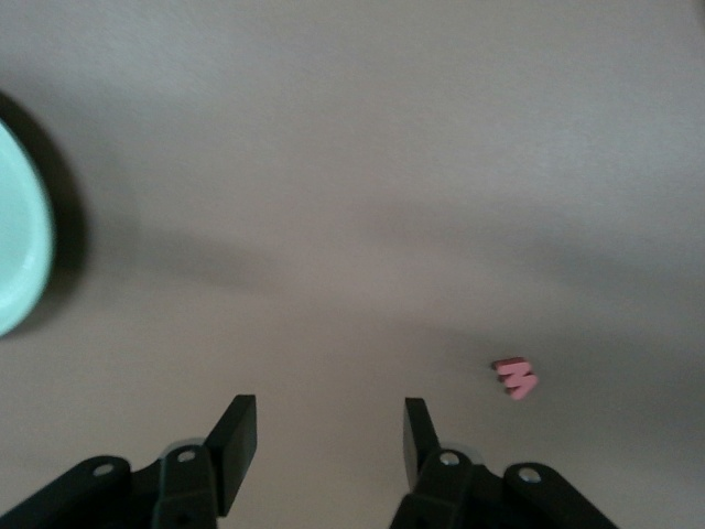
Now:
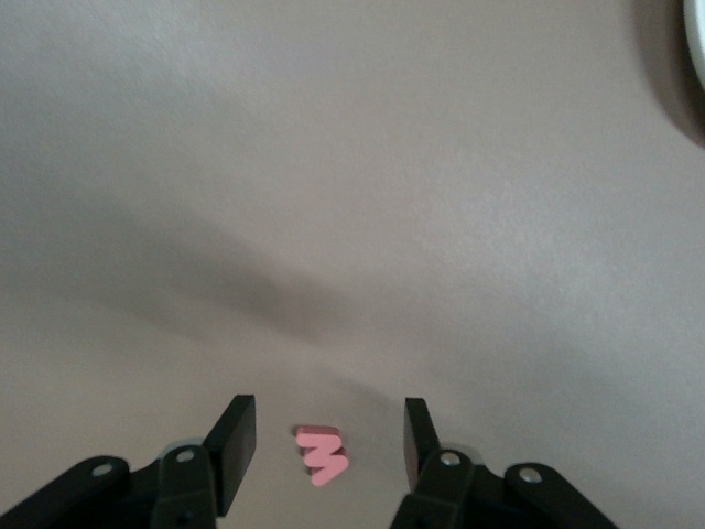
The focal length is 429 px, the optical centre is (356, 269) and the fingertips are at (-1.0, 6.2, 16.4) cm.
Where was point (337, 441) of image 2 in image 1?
[526, 365]
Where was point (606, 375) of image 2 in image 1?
out of view
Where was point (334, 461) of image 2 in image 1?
[526, 380]
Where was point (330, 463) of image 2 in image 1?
[524, 381]
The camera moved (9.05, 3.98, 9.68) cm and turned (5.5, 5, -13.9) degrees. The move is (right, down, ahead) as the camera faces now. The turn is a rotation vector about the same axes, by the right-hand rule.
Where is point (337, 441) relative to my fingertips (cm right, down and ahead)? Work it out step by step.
In image 1: (526, 365)
Lens distortion: small
With the camera's turn undone = (526, 365) rotated by (-5.5, -5, 13.9) degrees = (456, 440)
Parallax in x = 456 − 337 = 119 px
Pixels from centre = 456 − 356 = 100 px
Depth = (focal length × move right − pixels from centre × move ahead) / parallax = (429 × 9.05 − 100 × 9.68) / 119 = (3882.45 − 968) / 119 = 2914.45 / 119 = 24.5 cm
Right of the camera = (x − centre x) × depth / focal length = (337 − 356) × 24.5 / 429 = -1.1 cm
Down from the camera = (y − centre y) × depth / focal length = (441 − 269) × 24.5 / 429 = 9.8 cm
Offset = (right, down, depth) − fingertips = (-1.1, 9.8, 24.5) − (-1.0, 6.2, 16.4) = (-0.1, 3.6, 8.1) cm
Between the fingers? no
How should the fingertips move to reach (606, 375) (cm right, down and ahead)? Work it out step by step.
In image 1: out of view, so can't triangulate
Depth by eye ≈ 25.3 cm
Right of the camera ≈ 15.0 cm
Down from the camera ≈ 6.3 cm
Offset = (right, down, depth) − fingertips = (15.0, 6.3, 25.3) − (-1.0, 6.2, 16.4) = (16.0, 0.1, 8.9) cm
Between the fingers? no
